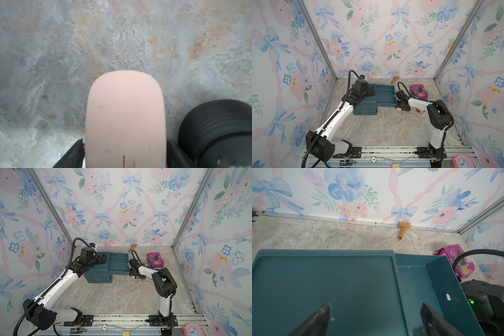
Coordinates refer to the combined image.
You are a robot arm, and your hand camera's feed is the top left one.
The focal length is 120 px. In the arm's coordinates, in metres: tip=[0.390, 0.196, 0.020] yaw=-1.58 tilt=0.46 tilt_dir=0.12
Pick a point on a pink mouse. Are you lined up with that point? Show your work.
Pink mouse: at (125, 120)
Going straight down, the gripper lands at: (128, 146)
Error right in the image ≈ -0.001 m
Error up in the image ≈ 0.026 m
Image right, in the arm's axes = (cos(yaw), sin(yaw)) = (cos(-1.58), sin(-1.58)) = (-0.009, -1.000)
Image up, in the arm's axes = (-sin(yaw), cos(yaw)) = (1.000, -0.009)
Move = error right × image right + error up × image up = -0.001 × (-0.009, -1.000) + 0.026 × (1.000, -0.009) = (0.026, 0.001) m
New position = tip + move = (0.390, 0.196) + (0.026, 0.001) = (0.416, 0.197) m
Length of the move = √(0.026² + 0.001²) = 0.026 m
Lined up (within 0.02 m)? 0.026 ≥ 0.02, so no
